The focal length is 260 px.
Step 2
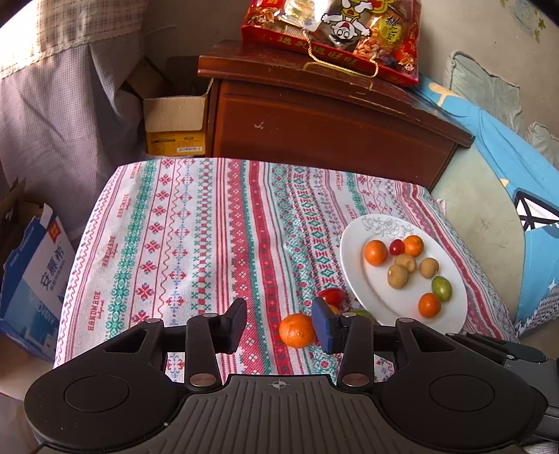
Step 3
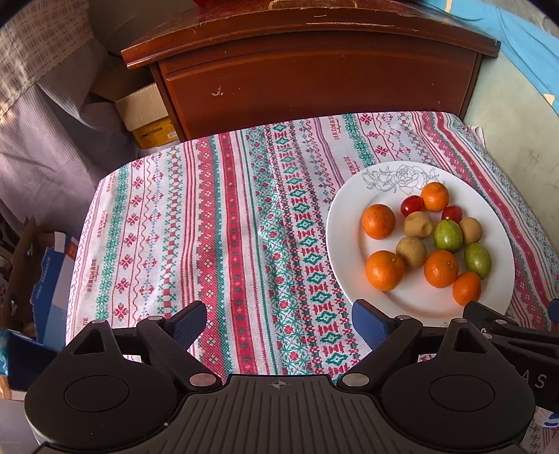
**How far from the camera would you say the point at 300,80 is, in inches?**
10.8 inches

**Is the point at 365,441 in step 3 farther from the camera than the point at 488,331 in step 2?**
No

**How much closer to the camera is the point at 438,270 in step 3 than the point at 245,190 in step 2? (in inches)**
6.6 inches

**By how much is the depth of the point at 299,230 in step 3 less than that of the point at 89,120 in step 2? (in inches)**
3.0 inches

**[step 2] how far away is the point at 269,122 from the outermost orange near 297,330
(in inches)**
11.3 inches

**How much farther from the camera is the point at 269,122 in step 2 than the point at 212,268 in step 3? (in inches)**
4.7 inches

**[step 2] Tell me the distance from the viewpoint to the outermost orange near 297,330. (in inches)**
8.3 inches

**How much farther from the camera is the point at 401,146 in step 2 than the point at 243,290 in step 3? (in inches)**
7.2 inches

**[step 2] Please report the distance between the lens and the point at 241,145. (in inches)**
14.7 inches

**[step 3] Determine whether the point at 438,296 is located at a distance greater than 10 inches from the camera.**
No

